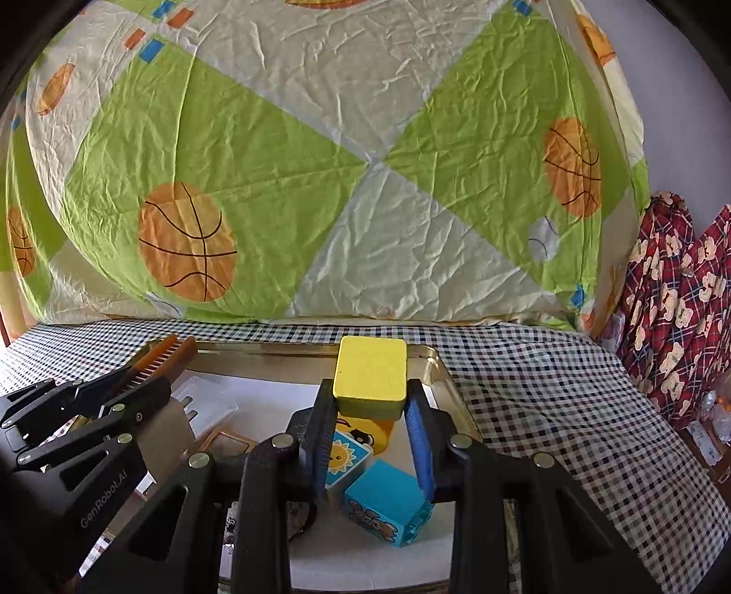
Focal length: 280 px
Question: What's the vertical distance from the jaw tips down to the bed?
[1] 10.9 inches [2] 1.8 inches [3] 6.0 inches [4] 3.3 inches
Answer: 4

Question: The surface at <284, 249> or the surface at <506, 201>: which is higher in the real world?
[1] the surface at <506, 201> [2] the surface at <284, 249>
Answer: 1

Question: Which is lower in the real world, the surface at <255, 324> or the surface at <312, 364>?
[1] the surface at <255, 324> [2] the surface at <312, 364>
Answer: 1

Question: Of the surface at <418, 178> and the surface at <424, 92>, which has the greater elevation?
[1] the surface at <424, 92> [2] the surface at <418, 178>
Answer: 1

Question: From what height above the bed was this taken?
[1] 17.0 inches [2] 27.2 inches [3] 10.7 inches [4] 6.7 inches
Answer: 4

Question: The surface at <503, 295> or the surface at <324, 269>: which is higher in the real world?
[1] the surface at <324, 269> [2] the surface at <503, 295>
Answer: 1

